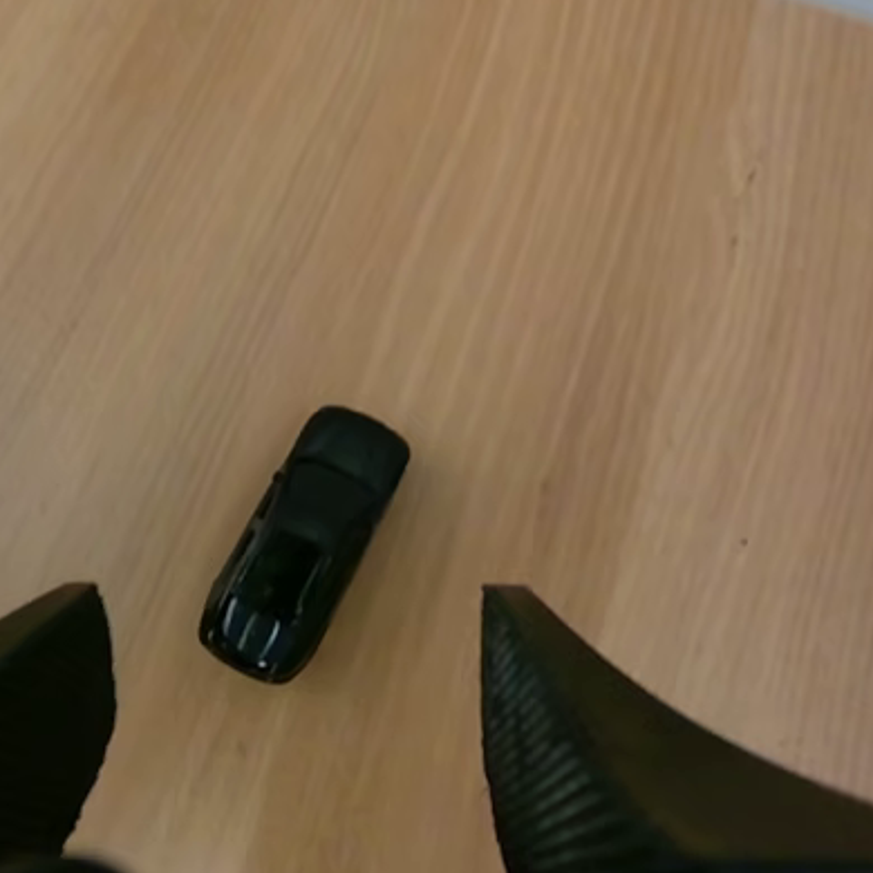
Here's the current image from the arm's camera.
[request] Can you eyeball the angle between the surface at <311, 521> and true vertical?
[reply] About 84 deg.
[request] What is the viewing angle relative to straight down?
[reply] About 16 deg.
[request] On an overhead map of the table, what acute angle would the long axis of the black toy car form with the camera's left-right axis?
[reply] About 65 deg.
